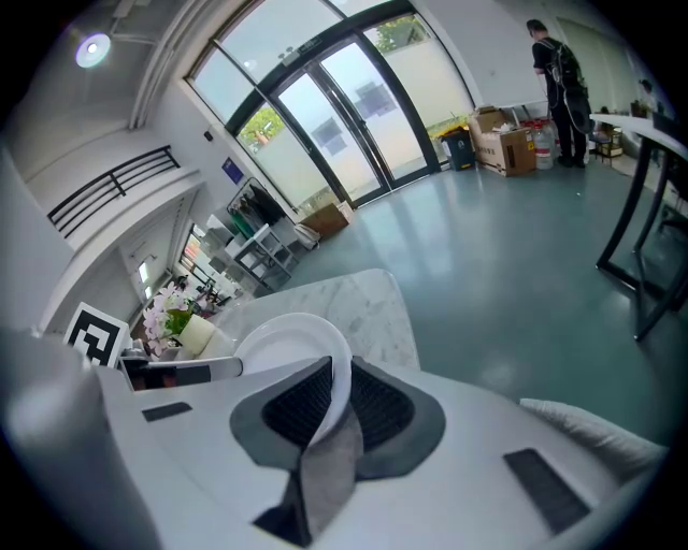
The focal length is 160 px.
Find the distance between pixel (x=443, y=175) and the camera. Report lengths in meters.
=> 1.889 m
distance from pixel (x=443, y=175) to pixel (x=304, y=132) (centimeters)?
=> 217.0 cm
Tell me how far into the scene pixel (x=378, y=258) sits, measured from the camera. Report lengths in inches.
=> 58.9 in
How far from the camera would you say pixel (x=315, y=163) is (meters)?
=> 2.286 m
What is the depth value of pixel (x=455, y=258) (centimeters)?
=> 101.1 cm
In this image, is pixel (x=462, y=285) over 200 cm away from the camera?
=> no
